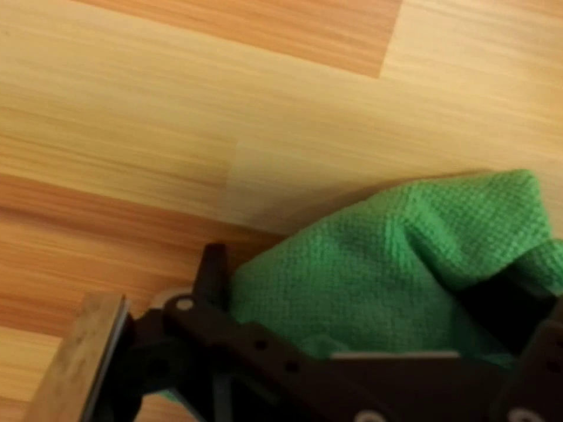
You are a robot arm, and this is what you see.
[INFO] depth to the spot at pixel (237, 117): 145 mm
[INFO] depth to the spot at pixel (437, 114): 146 mm
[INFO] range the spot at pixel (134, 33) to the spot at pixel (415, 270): 117 mm
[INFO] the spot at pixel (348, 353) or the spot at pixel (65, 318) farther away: the spot at pixel (65, 318)
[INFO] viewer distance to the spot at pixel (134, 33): 136 mm
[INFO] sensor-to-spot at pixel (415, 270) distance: 137 mm
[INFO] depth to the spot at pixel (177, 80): 141 mm
